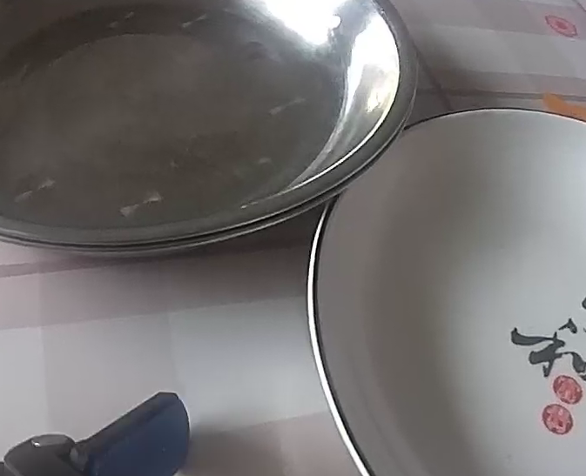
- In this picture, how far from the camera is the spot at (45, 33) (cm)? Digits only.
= 24.2
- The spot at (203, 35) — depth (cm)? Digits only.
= 26.3
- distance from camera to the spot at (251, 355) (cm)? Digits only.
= 17.6
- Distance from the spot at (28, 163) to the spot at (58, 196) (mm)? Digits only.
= 20
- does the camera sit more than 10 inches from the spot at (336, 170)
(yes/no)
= No
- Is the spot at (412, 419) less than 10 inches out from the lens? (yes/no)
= Yes
